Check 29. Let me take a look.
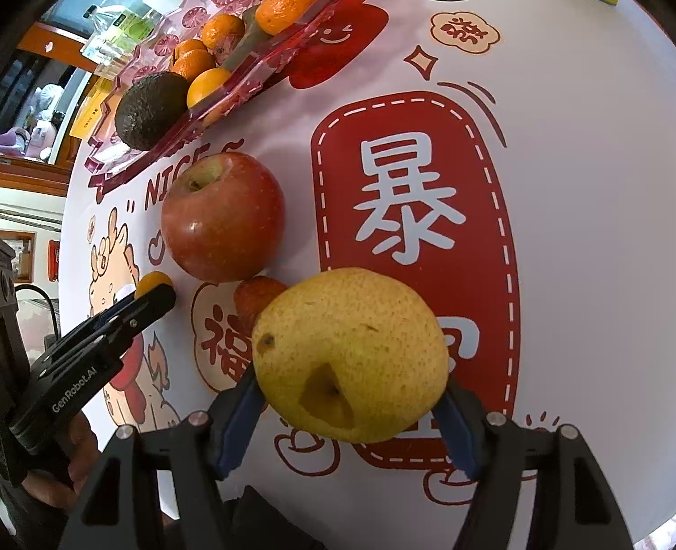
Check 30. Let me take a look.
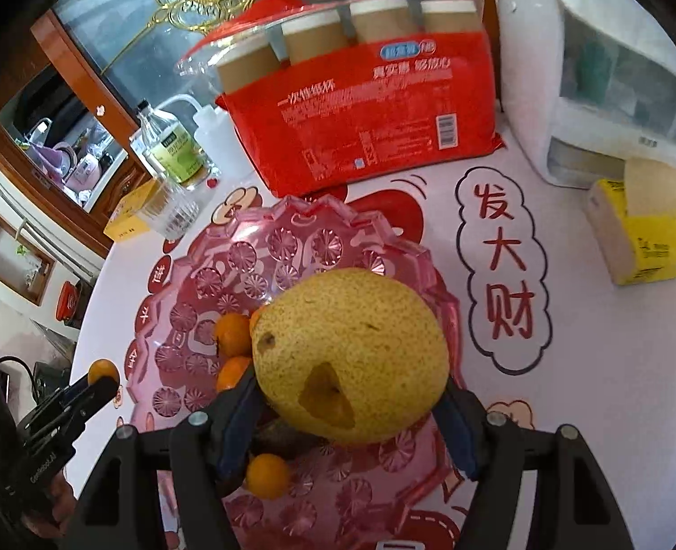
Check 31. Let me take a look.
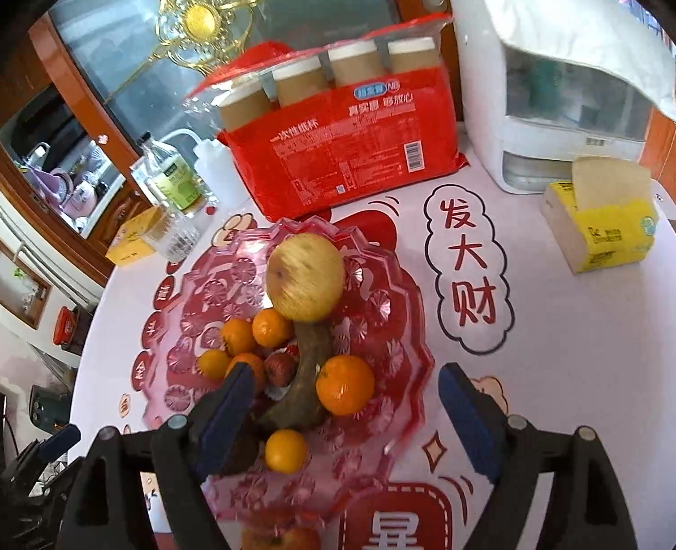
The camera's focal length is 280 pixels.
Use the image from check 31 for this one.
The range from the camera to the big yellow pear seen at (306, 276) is 21.1 cm.
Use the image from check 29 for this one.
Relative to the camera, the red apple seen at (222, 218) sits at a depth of 10.3 cm.
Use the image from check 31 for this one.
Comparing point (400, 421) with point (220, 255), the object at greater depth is point (220, 255).
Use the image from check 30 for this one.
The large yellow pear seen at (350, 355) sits 8.0 cm from the camera.
